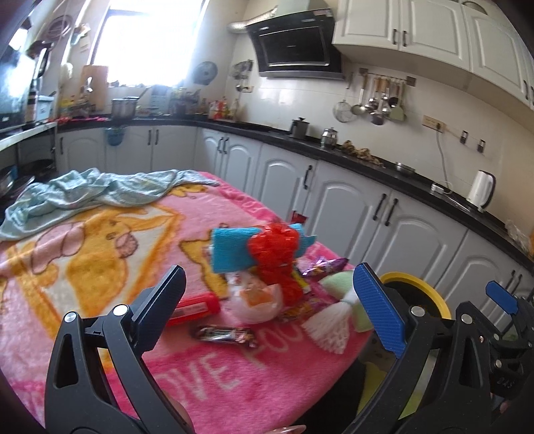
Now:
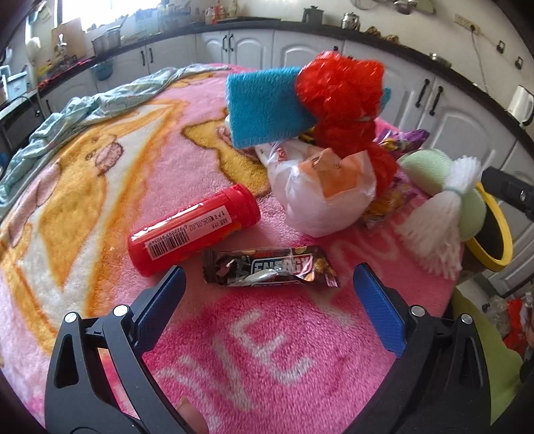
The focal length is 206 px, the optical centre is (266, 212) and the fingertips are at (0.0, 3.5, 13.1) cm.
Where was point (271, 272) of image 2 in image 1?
[222, 336]
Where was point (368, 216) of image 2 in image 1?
[284, 316]
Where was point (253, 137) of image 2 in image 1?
[223, 268]
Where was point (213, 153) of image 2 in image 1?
[199, 267]
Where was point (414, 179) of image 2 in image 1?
[329, 292]
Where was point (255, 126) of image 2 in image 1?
[225, 263]
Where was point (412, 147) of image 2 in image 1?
[337, 269]
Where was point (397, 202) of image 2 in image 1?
[306, 309]
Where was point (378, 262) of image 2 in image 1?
[286, 342]
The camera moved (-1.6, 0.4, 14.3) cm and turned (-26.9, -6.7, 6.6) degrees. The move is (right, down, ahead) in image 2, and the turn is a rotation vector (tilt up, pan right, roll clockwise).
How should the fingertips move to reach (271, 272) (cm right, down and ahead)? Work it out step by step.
In image 1: (222, 336)
Lens distortion: too large to triangulate
Depth ≈ 12.1 cm
Right of the camera = (x − centre x) × depth / focal length = (271 − 266) × 12.1 / 206 = 0.3 cm
Down from the camera = (y − centre y) × depth / focal length = (272 − 212) × 12.1 / 206 = 3.5 cm
Offset = (right, down, depth) − fingertips = (0.3, 3.5, 12.1) − (0.0, 3.5, 13.1) = (0.3, 0.0, -1.0) cm
Between the fingers? yes
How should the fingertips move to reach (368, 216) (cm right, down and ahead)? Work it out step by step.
In image 1: (284, 316)
Lens distortion: too large to triangulate
Depth ≈ 15.5 cm
Right of the camera ≈ 8.4 cm
Down from the camera ≈ 0.3 cm
Offset = (right, down, depth) − fingertips = (8.4, 0.3, 15.5) − (0.0, 3.5, 13.1) = (8.4, -3.2, 2.4) cm
Between the fingers? no
